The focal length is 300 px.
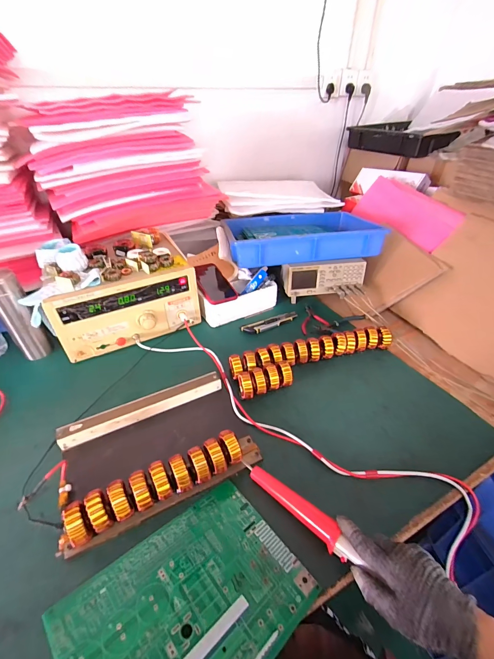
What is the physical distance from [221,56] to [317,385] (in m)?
1.230

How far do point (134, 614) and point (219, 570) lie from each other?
0.099 meters

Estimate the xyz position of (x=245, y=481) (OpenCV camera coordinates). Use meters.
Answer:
(-0.003, 0.240, 0.473)

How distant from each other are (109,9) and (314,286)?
3.710 feet

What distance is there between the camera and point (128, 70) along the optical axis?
110.9 centimetres

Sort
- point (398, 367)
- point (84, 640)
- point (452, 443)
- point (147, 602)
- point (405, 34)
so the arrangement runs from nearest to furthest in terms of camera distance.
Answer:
point (84, 640) < point (147, 602) < point (452, 443) < point (398, 367) < point (405, 34)

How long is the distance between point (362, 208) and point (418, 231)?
9.54 inches

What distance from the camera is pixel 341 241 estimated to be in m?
0.789

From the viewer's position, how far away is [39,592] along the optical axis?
0.367 m

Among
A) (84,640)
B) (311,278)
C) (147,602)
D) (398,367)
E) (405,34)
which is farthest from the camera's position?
(405,34)

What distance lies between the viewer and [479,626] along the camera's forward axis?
0.943 ft

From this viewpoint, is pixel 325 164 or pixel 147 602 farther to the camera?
pixel 325 164

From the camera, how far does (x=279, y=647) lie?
1.048 ft

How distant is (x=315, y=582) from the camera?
1.229ft

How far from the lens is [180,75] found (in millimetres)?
1140

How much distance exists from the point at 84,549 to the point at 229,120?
1.446 m

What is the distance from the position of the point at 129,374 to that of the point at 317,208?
770mm

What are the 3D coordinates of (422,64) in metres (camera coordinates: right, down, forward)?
(0.758, -1.141, 1.288)

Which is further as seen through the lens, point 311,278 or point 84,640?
point 311,278

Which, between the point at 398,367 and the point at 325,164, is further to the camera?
the point at 325,164

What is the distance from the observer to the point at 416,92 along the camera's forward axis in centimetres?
134.1

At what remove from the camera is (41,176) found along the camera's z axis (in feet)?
2.177

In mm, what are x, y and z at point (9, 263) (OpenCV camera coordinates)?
(-614, -170, 773)
